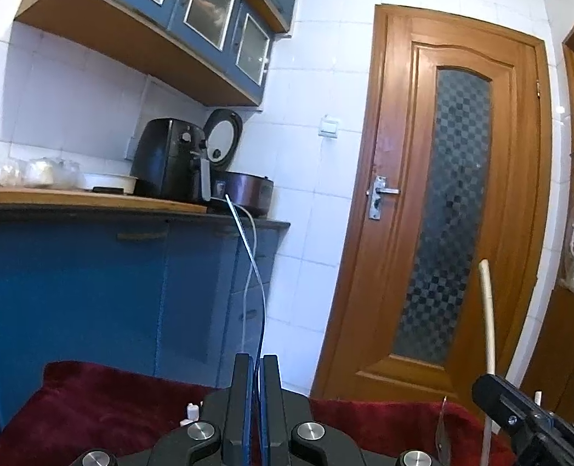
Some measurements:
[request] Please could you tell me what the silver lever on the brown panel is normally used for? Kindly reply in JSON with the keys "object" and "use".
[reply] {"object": "door handle", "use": "opening and closing the door"}
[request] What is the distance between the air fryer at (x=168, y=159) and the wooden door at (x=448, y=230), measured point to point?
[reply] 1.09m
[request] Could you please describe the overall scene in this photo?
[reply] This is a tiled kitchen with blue cabinets and dark appliances on a counter to the left, and a brown door with a patterned glass panel to the right. A dark red cloth lies in the foreground, with the gripper's dark fingers and some thin, upright objects in front of it.
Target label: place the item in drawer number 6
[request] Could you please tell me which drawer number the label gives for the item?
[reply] Drawer number 6
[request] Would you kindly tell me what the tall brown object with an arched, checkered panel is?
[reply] It is a wooden door with a patterned glass panel.
